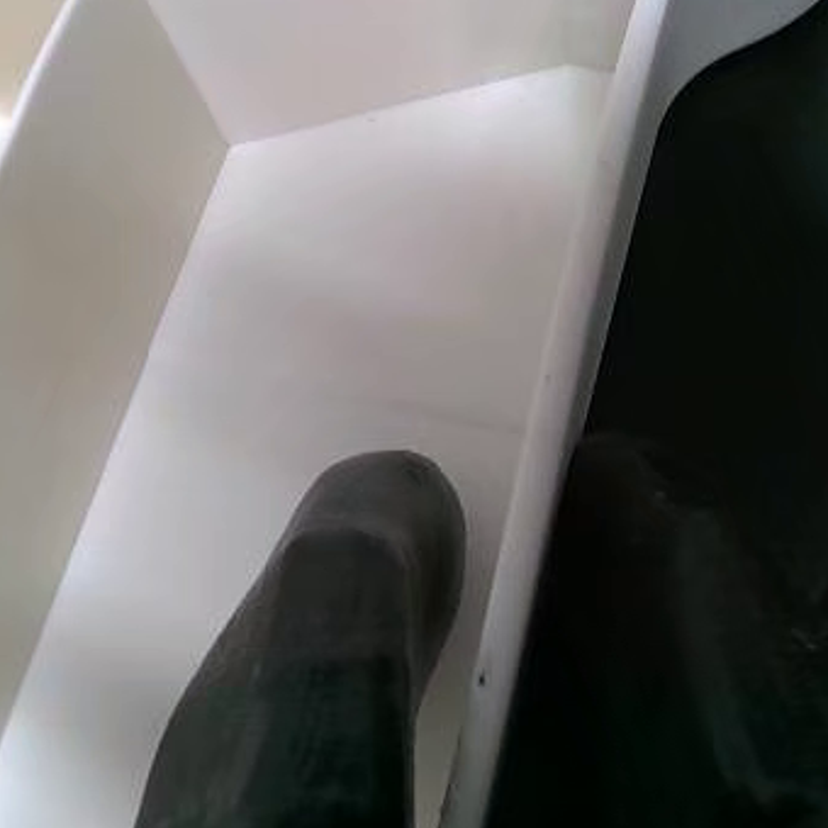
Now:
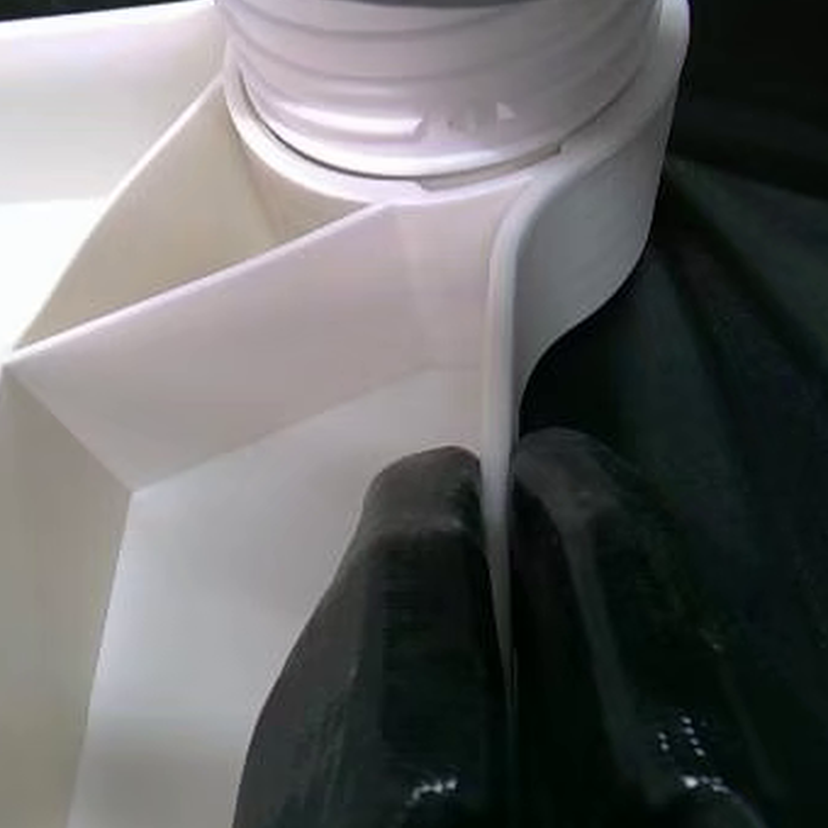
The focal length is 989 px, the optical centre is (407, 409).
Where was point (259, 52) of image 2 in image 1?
out of view
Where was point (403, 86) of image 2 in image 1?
out of view
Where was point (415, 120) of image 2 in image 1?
out of view
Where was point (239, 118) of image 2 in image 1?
out of view
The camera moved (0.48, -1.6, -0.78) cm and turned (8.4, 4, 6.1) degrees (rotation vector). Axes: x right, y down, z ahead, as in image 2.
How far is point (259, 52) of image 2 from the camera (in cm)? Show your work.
In image 1: out of view, so can't triangulate
Depth by eye ≈ 11.1 cm
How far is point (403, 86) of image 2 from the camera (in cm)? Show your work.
In image 1: out of view, so can't triangulate
Depth by eye ≈ 10.8 cm
